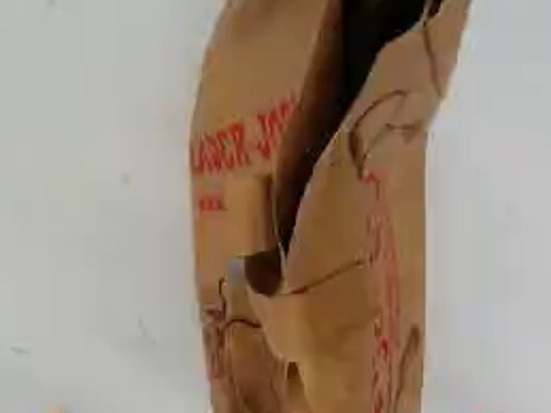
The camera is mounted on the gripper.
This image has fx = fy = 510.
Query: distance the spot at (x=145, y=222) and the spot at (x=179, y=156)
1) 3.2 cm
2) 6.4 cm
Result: 2) 6.4 cm
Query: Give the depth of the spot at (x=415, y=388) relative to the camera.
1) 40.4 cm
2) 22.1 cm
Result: 1) 40.4 cm
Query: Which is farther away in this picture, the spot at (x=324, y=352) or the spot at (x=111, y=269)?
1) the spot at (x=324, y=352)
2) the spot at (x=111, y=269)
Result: 2) the spot at (x=111, y=269)
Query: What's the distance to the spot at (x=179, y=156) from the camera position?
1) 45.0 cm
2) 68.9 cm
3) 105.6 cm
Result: 1) 45.0 cm
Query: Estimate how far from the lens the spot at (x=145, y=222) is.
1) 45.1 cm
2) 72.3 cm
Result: 1) 45.1 cm
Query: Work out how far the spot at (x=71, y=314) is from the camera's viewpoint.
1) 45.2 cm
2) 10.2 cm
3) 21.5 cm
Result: 1) 45.2 cm
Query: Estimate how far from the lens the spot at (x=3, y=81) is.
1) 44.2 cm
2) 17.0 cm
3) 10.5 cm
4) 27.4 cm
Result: 1) 44.2 cm
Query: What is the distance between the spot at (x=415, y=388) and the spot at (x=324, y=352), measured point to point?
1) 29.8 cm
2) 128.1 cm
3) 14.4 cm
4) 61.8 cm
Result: 1) 29.8 cm
